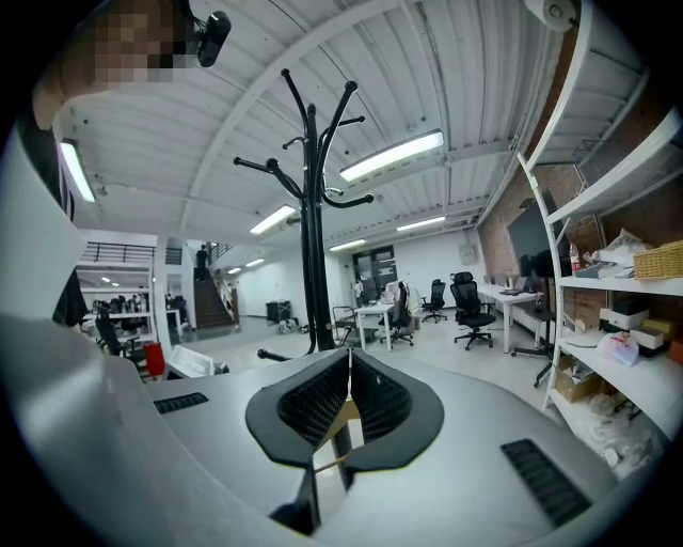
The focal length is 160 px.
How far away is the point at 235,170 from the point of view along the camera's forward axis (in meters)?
1.750

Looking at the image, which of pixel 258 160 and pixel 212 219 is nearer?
pixel 258 160

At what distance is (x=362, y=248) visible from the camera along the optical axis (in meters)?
4.995

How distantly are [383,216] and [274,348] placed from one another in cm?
422.0

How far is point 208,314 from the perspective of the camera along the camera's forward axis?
432.1 cm

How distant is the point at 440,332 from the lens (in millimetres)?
3040

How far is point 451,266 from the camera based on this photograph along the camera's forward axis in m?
4.420

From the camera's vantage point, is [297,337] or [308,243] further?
[297,337]

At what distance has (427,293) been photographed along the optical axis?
15.463ft

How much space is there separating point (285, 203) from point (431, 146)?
8.431 feet

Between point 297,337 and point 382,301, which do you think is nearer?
point 382,301

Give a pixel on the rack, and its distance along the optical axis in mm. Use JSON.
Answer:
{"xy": [312, 224], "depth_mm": 309}

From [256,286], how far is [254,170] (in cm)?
430.5

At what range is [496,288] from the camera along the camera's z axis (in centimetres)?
253.0

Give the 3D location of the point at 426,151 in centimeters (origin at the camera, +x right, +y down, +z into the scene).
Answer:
(111.0, -168.1, 181.3)

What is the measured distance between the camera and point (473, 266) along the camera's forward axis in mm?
4110

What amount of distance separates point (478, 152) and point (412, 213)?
7.956ft

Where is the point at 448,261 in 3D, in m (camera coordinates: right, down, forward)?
(3.115, -0.305, 4.454)
